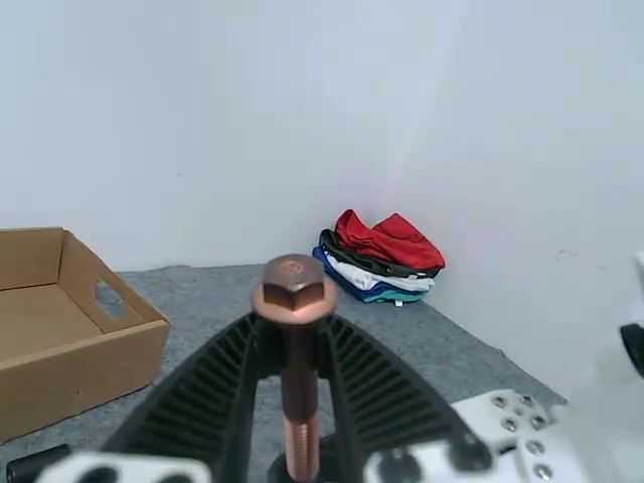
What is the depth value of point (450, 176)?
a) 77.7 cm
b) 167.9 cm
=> a
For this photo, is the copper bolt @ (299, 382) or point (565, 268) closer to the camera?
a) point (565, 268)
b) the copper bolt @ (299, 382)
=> b
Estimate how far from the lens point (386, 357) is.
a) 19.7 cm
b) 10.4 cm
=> b
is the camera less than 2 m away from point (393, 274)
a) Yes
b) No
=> a
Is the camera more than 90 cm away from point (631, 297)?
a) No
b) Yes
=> a
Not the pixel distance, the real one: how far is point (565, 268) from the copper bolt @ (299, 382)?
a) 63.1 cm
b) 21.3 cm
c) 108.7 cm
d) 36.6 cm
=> a
